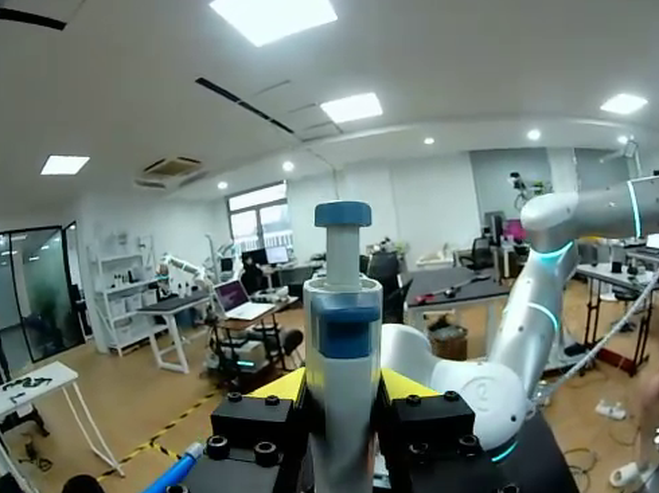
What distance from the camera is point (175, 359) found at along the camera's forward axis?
9.962 feet

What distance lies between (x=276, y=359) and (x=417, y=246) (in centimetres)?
345.5

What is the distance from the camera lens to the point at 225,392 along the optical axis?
7.233ft

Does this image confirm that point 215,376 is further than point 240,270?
No

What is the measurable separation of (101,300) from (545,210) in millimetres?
4933

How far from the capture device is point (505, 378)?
228 mm

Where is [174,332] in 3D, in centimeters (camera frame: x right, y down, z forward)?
(-167.2, 89.2, 263.1)

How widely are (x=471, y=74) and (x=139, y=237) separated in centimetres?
524.2

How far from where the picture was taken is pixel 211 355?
8.626 feet

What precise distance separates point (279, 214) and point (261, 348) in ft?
11.979

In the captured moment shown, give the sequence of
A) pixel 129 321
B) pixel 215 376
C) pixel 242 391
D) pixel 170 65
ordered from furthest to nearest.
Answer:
1. pixel 129 321
2. pixel 215 376
3. pixel 242 391
4. pixel 170 65

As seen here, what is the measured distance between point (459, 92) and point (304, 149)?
2287mm

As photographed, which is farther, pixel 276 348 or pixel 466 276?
pixel 276 348

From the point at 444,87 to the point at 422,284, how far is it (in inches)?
81.15

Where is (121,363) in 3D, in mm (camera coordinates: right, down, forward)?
(-2872, 1534, 2895)

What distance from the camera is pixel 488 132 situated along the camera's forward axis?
11.910 ft

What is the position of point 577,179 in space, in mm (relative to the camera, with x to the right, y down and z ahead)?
(4950, -1466, 4009)

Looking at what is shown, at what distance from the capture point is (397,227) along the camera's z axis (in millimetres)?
5169

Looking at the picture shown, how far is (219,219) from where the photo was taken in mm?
6315

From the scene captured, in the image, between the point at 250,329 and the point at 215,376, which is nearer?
the point at 215,376

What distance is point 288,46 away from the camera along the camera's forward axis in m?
1.671

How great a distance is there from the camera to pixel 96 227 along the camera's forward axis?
334.9cm

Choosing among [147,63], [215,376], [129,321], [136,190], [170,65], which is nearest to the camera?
[147,63]
